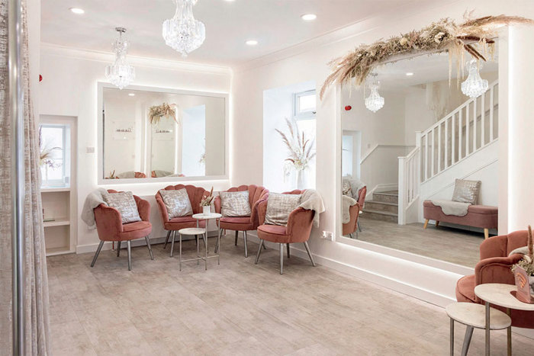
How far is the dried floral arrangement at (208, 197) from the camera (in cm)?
484.0
